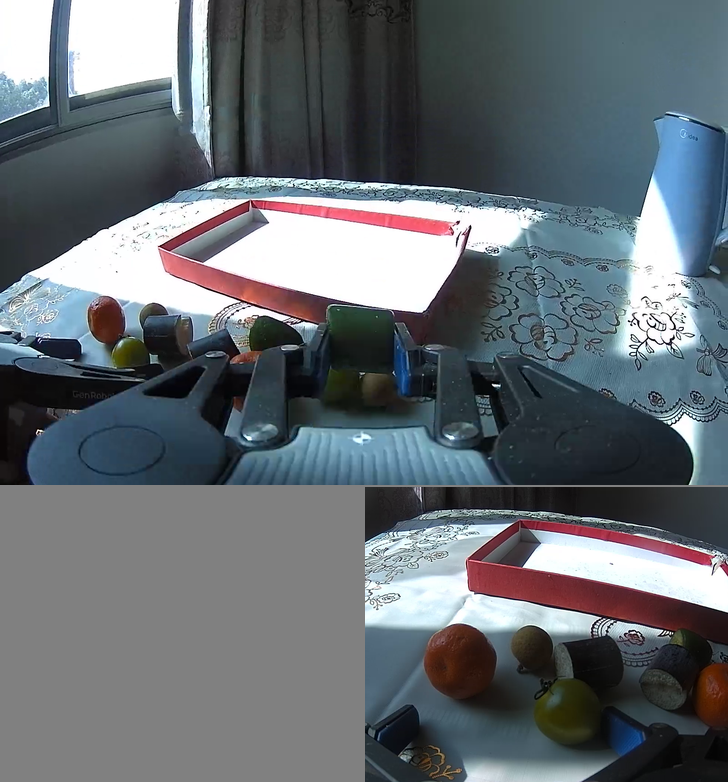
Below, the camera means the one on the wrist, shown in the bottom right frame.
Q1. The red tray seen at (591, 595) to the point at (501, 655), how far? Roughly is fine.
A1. Roughly 10 centimeters

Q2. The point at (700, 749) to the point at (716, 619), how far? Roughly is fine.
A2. Roughly 19 centimeters

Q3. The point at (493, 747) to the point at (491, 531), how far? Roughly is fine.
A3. Roughly 40 centimeters

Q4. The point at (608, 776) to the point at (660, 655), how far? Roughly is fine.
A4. Roughly 12 centimeters

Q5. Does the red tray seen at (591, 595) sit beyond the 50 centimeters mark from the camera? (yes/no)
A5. No

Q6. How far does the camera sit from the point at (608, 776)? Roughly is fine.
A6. Roughly 7 centimeters

